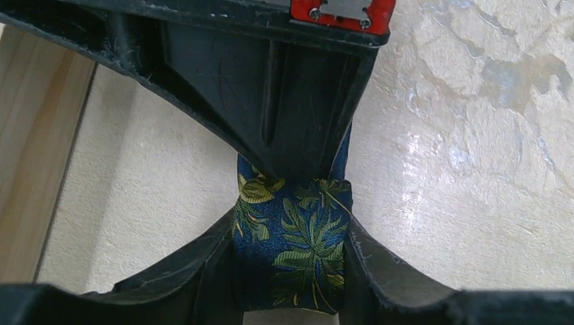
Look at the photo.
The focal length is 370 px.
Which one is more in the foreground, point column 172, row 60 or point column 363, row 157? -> Point column 172, row 60
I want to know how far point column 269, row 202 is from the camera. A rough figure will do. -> Around 5 in
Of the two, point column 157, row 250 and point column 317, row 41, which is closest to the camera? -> Point column 317, row 41
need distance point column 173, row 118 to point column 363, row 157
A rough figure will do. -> Around 3 in
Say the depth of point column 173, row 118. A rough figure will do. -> Around 6 in
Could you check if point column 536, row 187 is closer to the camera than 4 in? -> No
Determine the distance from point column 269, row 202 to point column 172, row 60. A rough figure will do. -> Around 2 in
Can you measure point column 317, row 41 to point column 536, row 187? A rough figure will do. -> Around 6 in
